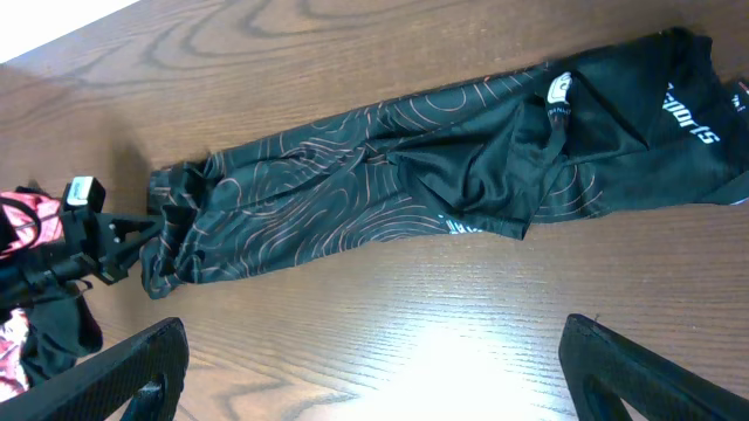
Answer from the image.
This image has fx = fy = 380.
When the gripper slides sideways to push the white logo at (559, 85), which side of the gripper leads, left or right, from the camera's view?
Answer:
right
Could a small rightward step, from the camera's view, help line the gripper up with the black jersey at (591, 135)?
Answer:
yes
